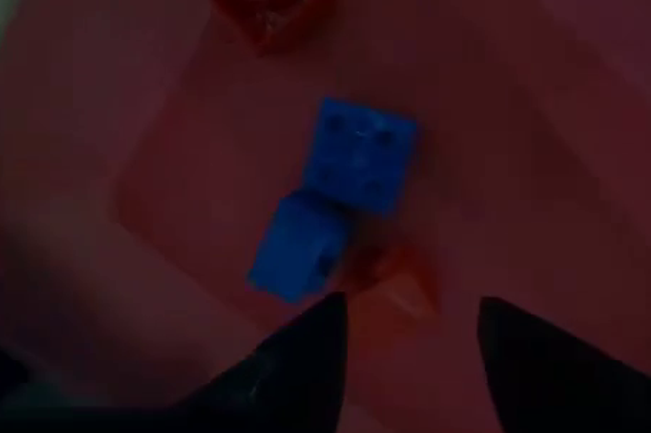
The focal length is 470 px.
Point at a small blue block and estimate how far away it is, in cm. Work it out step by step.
Location: (362, 137)
Edge pixels: (347, 205), (372, 111)
Span in pixels = sqrt((372 - 347)^2 + (205 - 111)^2) = 97 px
Physical span: about 3.2 cm
Distance from the camera = focal length * physical span / span in pixels = 470 * 3.2 / 97 = 15.5 cm
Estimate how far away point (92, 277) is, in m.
0.20
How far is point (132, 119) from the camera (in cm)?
18.2
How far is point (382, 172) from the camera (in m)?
0.15
